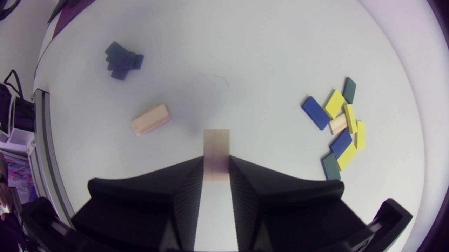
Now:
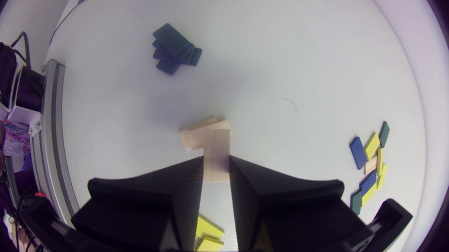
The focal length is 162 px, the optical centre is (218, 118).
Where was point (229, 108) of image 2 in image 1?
[166, 95]
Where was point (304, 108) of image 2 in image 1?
[237, 80]
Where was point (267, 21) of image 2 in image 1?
[197, 16]
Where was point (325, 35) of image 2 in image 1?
[258, 11]
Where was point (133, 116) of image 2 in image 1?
[100, 119]
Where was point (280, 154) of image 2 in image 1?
[219, 125]
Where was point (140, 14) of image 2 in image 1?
[99, 38]
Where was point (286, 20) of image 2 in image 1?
[216, 9]
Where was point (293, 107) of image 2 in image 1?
[225, 81]
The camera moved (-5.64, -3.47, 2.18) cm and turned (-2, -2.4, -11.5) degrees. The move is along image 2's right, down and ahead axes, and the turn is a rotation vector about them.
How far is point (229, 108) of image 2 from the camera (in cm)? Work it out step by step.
Match in image 1: (166, 95)
Lens distortion: small
With the camera's turn undone = (166, 95) rotated by (2, 2.4, 11.5) degrees = (179, 80)
Shift in x = 179 - 229 = -50 px
Pixels from centre = 179 - 218 = -39 px
Depth = (focal length × move right - pixels from centre × move ahead) / shift = (162 × (-5.64) - (-39) × 2.18) / (-50) = (-913.68 - (-85.02)) / (-50) = -828.66 / (-50) = 16.6 cm
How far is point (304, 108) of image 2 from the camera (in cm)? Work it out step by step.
Match in image 1: (237, 80)
Lens distortion: too large to triangulate
Estimated depth ≈ 16.0 cm
